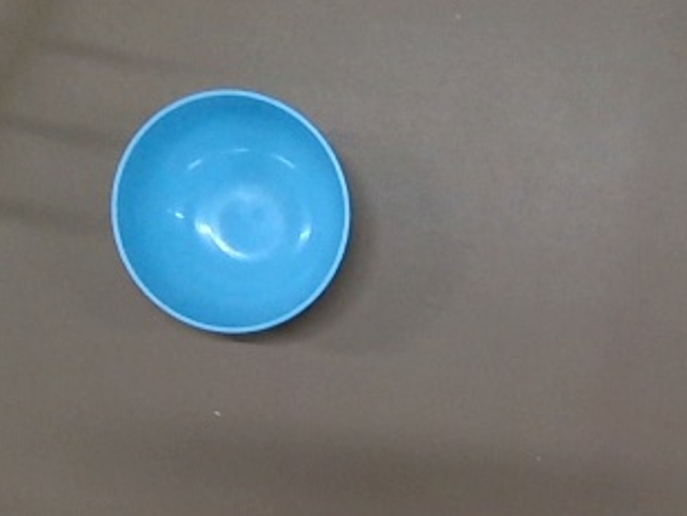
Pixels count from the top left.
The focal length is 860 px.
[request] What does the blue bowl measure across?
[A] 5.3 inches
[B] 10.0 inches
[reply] [A]
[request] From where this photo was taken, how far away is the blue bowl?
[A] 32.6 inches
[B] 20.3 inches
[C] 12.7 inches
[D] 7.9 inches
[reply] [B]
